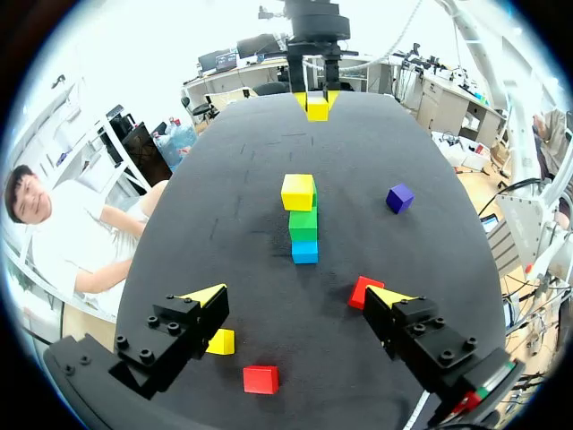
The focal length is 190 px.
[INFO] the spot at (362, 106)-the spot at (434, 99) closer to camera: spot at (362, 106)
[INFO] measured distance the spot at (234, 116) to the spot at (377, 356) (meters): 0.71
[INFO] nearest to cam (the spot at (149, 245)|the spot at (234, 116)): spot at (149, 245)
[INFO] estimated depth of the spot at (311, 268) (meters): 0.23
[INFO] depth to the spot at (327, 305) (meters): 0.21
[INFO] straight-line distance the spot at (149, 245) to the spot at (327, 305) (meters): 0.33
